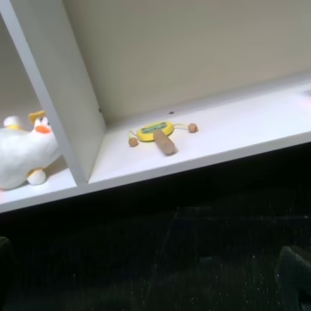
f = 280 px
Question: Give the distance from the end effector fingertips to the slingshot toy at pixel (157, 136). Answer in millimeters.
Answer: ~269 mm

